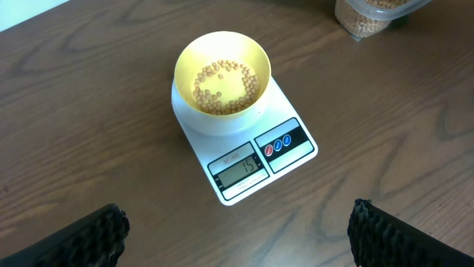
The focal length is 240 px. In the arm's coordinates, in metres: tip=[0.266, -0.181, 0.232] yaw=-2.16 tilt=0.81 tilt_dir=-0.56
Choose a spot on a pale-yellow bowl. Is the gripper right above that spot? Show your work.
Pale-yellow bowl: at (218, 45)
Spot straight below the gripper: (242, 220)
Error right in the image: about -0.034 m
Error up in the image: about 0.224 m
Image right, in the arm's axes = (cos(yaw), sin(yaw)) = (cos(-2.16), sin(-2.16)) = (-0.556, -0.831)
Image up, in the arm's axes = (-sin(yaw), cos(yaw)) = (0.831, -0.556)
Move = error right * image right + error up * image up = -0.034 * (-0.556, -0.831) + 0.224 * (0.831, -0.556) = (0.205, -0.096) m
Goal = tip + move = (0.266, -0.181) + (0.205, -0.096) = (0.471, -0.277) m
Length of the move = sqrt(0.205^2 + (-0.096)^2) = 0.226 m
Lined up (within 0.02 m)? 0.226 >= 0.02, so no
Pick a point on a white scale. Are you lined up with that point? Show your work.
White scale: at (247, 158)
Spot straight below the gripper: (242, 220)
Error right in the image: about 0.007 m
Error up in the image: about 0.081 m
Image right, in the arm's axes = (cos(yaw), sin(yaw)) = (cos(-2.16), sin(-2.16)) = (-0.556, -0.831)
Image up, in the arm's axes = (-sin(yaw), cos(yaw)) = (0.831, -0.556)
Move = error right * image right + error up * image up = 0.007 * (-0.556, -0.831) + 0.081 * (0.831, -0.556) = (0.063, -0.051) m
Goal = tip + move = (0.266, -0.181) + (0.063, -0.051) = (0.329, -0.232) m
Length of the move = sqrt(0.063^2 + (-0.051)^2) = 0.081 m
Lined up (within 0.02 m)? 0.081 >= 0.02, so no
